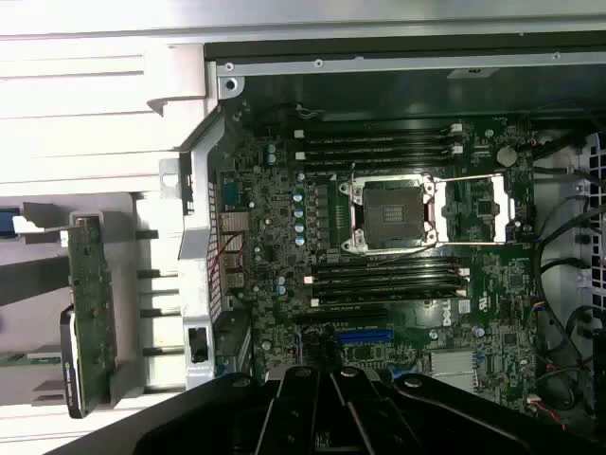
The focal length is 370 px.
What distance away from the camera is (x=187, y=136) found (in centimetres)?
20.9

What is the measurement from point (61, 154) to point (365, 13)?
1.100 feet

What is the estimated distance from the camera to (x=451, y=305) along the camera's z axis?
1.201 feet

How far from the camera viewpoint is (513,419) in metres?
0.084

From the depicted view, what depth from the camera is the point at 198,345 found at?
211 millimetres

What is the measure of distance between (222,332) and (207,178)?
0.424ft

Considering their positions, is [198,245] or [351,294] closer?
[198,245]

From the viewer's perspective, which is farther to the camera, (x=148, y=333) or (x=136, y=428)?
(x=148, y=333)

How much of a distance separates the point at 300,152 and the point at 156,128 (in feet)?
0.488

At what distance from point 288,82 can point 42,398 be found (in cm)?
36.6

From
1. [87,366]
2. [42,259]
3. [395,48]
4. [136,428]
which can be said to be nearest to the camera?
[136,428]

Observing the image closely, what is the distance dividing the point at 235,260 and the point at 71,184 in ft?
0.614

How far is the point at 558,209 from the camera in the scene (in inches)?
14.66

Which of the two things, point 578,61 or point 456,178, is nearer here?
point 578,61

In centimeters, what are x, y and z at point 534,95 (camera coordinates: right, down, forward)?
(18.8, -11.0, 29.8)

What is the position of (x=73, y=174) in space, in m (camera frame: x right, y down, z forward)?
(-0.229, -0.057, 0.370)

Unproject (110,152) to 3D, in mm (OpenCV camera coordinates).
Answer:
(-192, -80, 370)

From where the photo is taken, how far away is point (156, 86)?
207 mm

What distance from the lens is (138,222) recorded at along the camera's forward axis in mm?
373

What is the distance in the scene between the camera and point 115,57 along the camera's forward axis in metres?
0.367

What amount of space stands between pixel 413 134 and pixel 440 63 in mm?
149

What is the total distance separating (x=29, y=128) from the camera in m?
0.367

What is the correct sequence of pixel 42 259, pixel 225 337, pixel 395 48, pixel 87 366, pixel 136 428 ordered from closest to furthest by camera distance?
pixel 136 428, pixel 395 48, pixel 225 337, pixel 87 366, pixel 42 259
